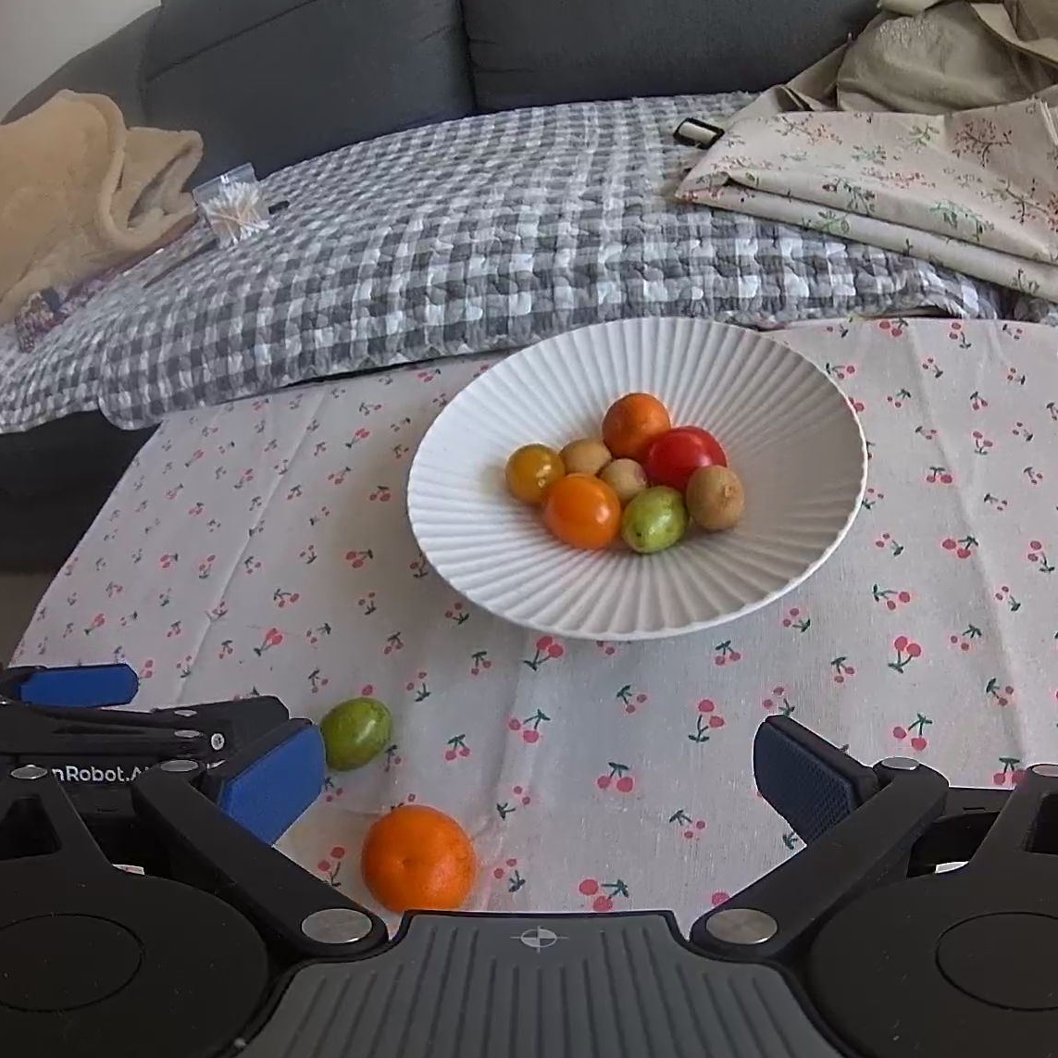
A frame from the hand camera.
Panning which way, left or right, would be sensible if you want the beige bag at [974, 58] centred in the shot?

Right.

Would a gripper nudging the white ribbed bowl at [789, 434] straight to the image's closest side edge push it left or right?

Right.

